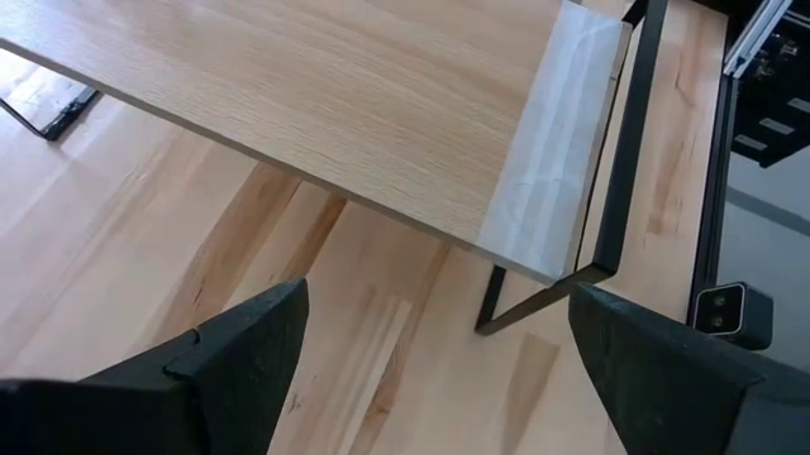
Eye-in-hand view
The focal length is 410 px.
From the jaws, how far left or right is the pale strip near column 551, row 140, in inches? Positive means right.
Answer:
2.7
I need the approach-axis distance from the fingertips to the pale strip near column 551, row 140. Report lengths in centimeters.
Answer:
13.5
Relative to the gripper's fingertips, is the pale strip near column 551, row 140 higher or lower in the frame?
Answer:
higher
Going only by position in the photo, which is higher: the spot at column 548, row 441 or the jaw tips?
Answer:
the jaw tips
